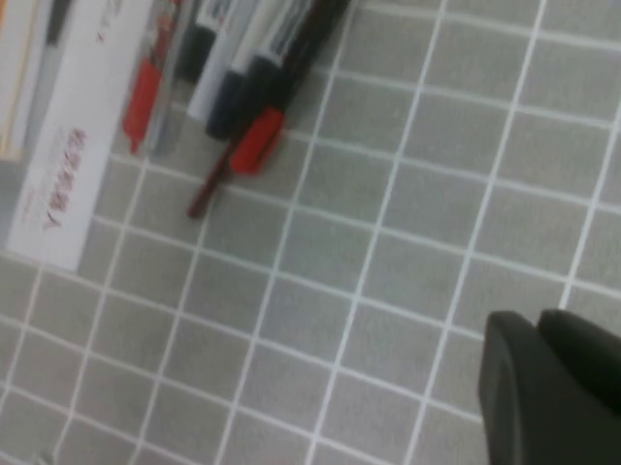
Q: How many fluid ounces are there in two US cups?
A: 16 fluid ounces
Q: Work out how far the point at (x=610, y=78) is from the camera's viewpoint. I need it in centimeters.
A: Roughly 28.3 centimeters.
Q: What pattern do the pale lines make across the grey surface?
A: A grid of squares
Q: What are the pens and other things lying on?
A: They are lying on a flat grey surface marked with pale lines.
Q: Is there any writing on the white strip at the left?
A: Yes, the white strip has dark printed characters on it.
Q: Work out how far the markers at (x=242, y=69) is from the camera's viewpoint. I need it in centimeters.
A: The camera is 32.4 centimeters from the markers at (x=242, y=69).
